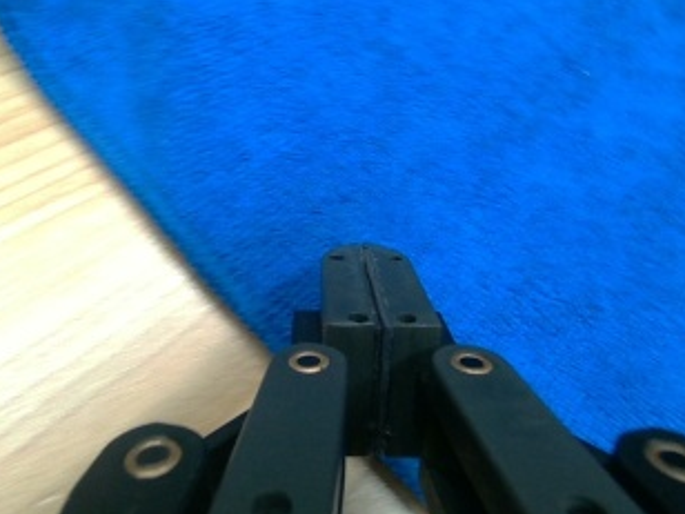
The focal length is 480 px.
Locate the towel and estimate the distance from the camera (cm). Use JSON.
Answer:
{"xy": [510, 134], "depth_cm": 18.0}

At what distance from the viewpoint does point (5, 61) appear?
14.4cm

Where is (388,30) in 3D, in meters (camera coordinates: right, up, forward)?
(0.017, 0.086, 0.185)

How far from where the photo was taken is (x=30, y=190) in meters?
0.127

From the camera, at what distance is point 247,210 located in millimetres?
139

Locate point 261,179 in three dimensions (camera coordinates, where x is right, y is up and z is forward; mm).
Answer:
(-25, 24, 149)

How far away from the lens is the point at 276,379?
6.7 centimetres

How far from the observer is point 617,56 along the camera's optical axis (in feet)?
0.726

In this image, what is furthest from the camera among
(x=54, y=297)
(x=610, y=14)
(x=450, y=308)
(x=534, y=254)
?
(x=610, y=14)

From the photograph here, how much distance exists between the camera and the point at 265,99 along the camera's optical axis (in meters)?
0.165

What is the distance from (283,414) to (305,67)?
14.3 centimetres

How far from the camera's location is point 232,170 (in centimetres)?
14.8

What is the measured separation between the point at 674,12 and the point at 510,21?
10.5cm

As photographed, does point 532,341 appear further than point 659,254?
No

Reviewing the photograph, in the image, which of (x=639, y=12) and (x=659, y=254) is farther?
(x=639, y=12)

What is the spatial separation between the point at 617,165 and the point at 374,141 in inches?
4.10

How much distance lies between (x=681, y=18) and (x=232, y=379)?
275 mm

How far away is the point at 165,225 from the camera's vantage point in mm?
122
